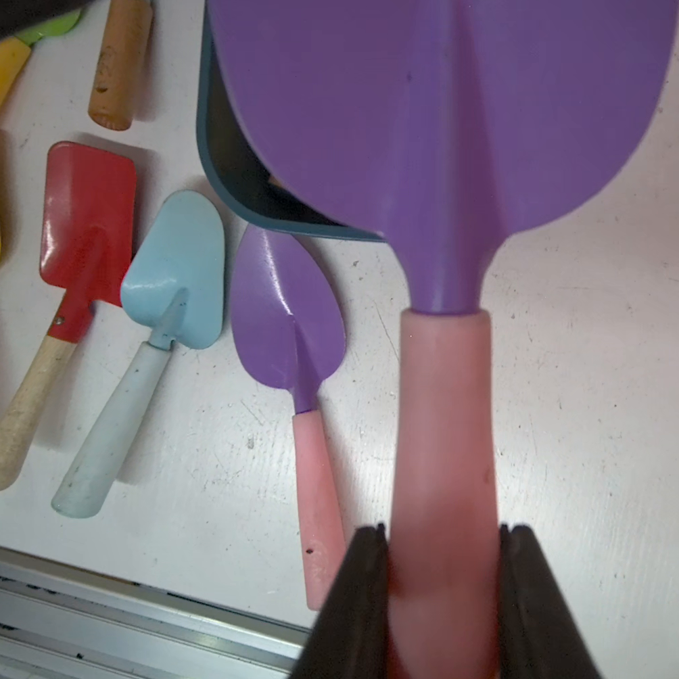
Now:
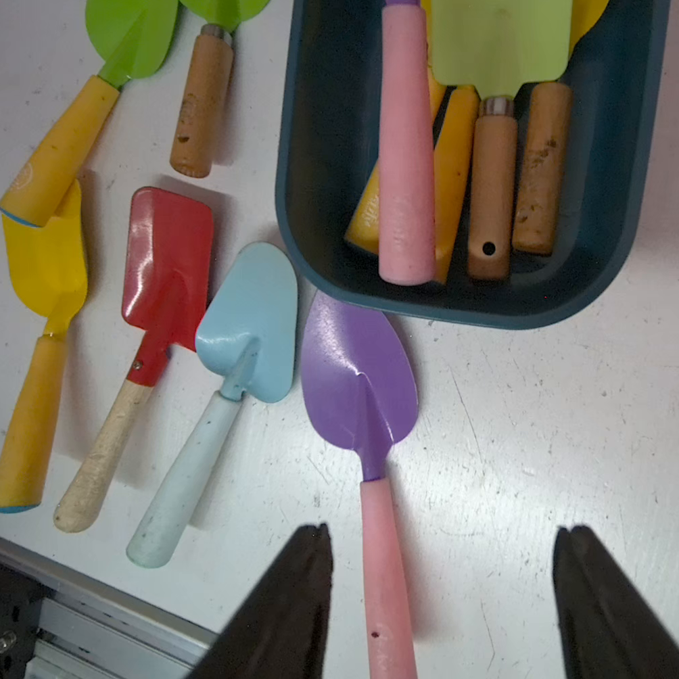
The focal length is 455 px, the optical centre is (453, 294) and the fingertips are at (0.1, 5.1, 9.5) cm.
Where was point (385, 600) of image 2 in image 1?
[319, 519]
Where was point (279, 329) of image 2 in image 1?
[207, 276]
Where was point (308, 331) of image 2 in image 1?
[237, 275]
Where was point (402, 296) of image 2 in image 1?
[329, 225]
